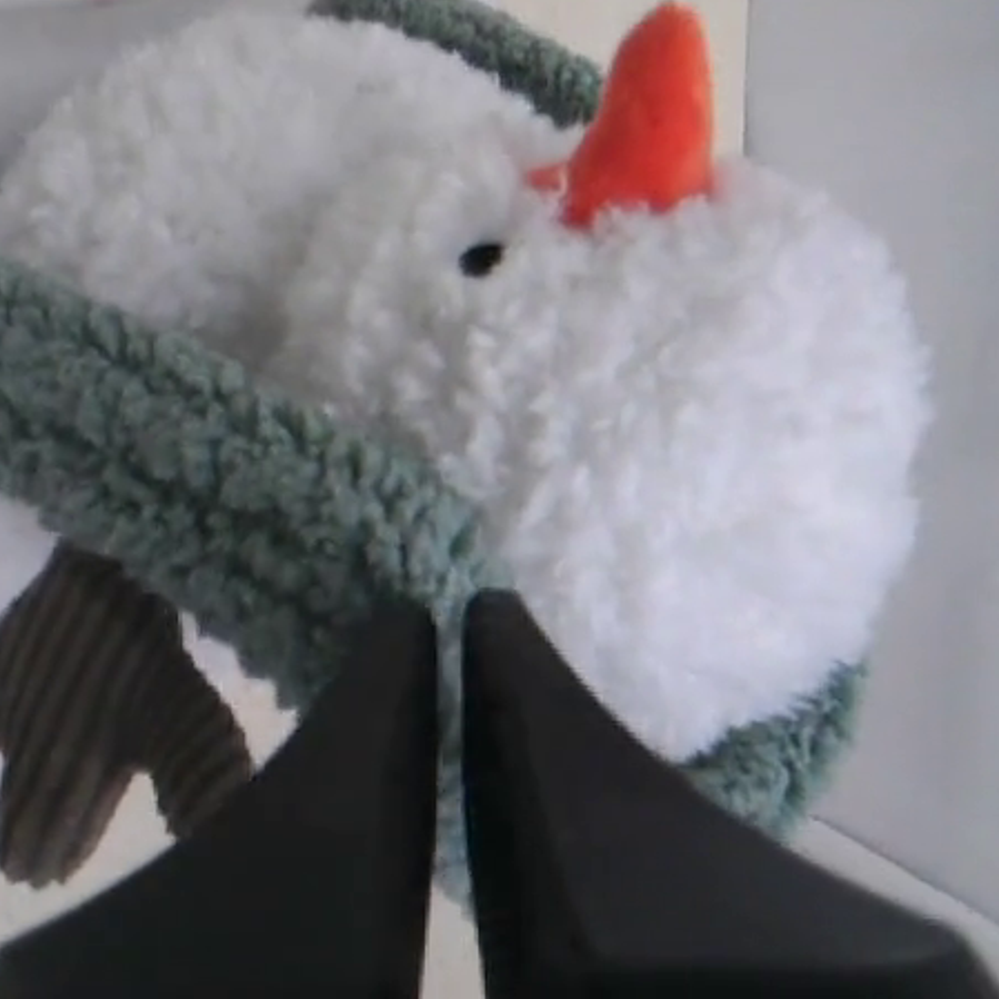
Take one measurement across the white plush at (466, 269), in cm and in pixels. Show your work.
Actual size ≈ 15.9 cm
Edges: (164, 42), (887, 584)
Size in pixels = sqrt((887 - 164)^2 + (584 - 42)^2) = 904 px
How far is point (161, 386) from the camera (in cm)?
14.5
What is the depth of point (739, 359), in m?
0.15
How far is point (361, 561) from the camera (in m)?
0.13
